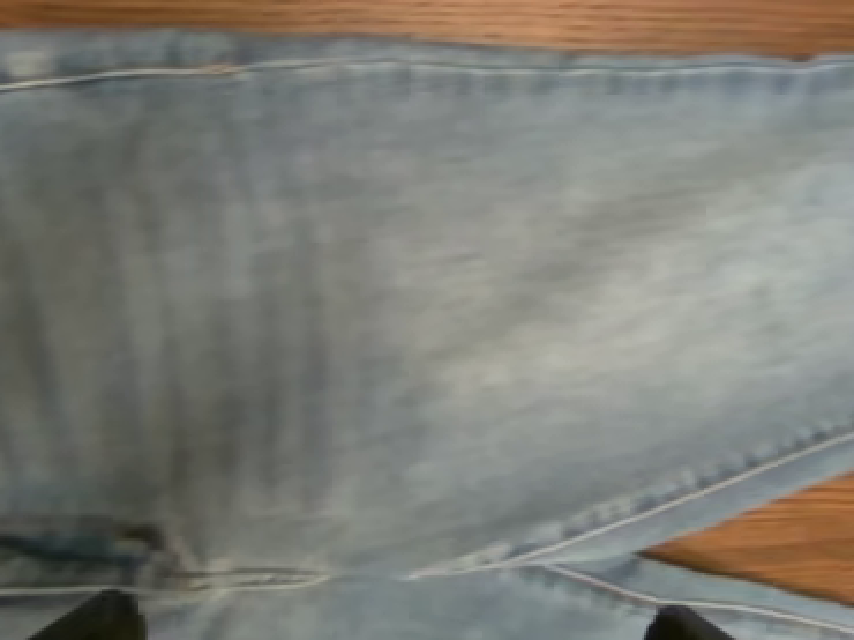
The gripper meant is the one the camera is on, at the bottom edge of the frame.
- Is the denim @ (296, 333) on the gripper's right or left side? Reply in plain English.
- From the hand's current position, the denim @ (296, 333) is to the left.
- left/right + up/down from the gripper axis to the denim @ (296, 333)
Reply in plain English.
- To center the denim @ (296, 333) on the tool axis, the gripper moves 4.4 centimetres left and 5.5 centimetres down.
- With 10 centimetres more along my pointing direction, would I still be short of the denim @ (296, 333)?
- Yes
